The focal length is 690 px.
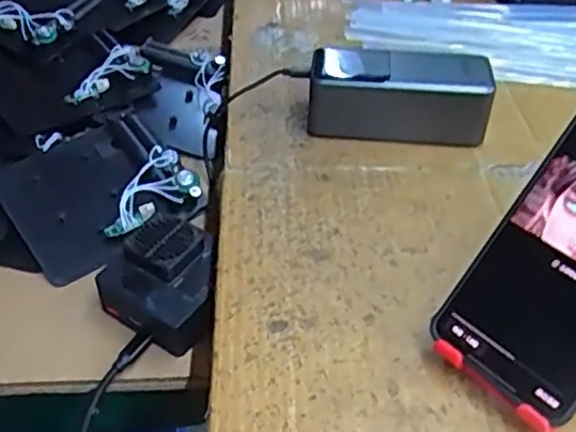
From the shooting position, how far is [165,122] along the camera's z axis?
1.962 ft

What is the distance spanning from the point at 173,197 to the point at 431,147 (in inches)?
7.66

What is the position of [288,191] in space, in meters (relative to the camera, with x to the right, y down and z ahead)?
(0.000, -0.016, 0.472)

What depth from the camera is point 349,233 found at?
1.449ft

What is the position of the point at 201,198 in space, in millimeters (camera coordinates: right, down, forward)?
(-66, -13, 524)

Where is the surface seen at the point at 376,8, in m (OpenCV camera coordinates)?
(0.085, -0.199, 0.665)

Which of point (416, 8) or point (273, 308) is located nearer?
point (273, 308)

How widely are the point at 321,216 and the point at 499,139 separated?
0.169m

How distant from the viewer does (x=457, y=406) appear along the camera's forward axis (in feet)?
1.139

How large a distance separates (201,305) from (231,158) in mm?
120

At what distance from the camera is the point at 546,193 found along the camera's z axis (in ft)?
1.133

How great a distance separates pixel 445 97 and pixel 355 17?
180mm

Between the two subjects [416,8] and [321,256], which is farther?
[416,8]

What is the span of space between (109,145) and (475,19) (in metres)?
0.352

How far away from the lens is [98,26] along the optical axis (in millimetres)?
683

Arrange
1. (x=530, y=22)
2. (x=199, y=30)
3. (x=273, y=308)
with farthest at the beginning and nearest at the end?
(x=199, y=30) → (x=530, y=22) → (x=273, y=308)

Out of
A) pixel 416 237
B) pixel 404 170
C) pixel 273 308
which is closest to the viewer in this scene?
pixel 273 308

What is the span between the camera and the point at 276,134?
20.66 inches

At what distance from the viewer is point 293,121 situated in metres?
0.540

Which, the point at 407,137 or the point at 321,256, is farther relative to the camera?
the point at 407,137

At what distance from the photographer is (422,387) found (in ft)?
1.166

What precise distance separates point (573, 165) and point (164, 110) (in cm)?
37.0

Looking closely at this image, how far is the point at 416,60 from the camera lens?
0.515m
